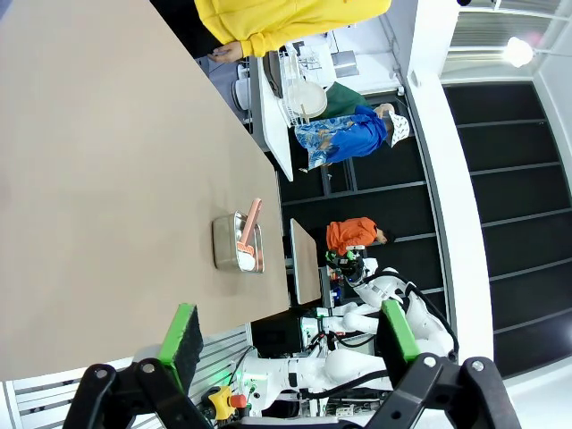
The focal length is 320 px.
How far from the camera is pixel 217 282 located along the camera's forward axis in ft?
2.098

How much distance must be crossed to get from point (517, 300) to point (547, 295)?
566mm

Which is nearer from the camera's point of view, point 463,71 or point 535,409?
point 535,409

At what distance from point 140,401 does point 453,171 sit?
5236 millimetres

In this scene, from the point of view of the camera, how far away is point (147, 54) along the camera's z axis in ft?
1.523

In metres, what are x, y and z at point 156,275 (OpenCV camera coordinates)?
(-0.184, 0.081, 0.436)

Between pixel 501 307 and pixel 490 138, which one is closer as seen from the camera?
pixel 501 307

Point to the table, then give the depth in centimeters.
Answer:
(90,161), 32.9 centimeters

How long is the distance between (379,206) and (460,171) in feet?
4.689

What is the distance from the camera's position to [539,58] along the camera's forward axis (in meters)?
3.753

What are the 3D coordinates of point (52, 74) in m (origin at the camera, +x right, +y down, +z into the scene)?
(-0.254, -0.157, 0.263)

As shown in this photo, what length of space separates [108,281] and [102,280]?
1.0cm

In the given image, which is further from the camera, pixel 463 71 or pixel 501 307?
pixel 463 71

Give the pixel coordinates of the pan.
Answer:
(239, 244)

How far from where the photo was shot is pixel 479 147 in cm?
451.0

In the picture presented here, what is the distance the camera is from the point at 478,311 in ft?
13.241

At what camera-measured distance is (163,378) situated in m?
0.091

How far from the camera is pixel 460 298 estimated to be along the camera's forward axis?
13.606ft

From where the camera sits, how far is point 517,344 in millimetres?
3765
